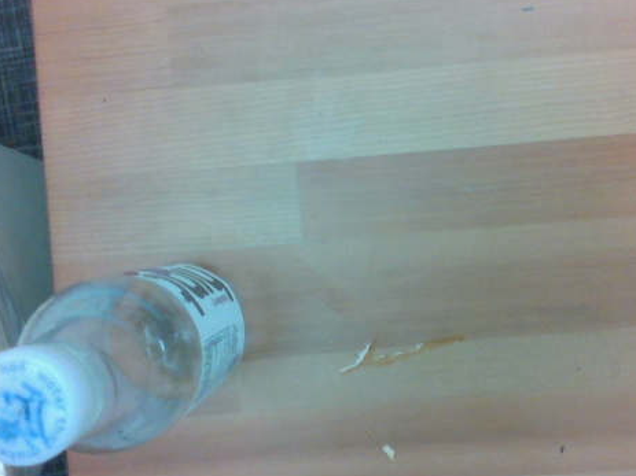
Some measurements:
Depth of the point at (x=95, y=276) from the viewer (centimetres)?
about 45.9 centimetres
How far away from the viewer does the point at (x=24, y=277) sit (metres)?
about 0.678 metres
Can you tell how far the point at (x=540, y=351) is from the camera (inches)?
about 17.4 inches
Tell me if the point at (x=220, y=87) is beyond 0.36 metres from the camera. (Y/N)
Y
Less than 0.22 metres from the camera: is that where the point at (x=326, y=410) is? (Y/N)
N
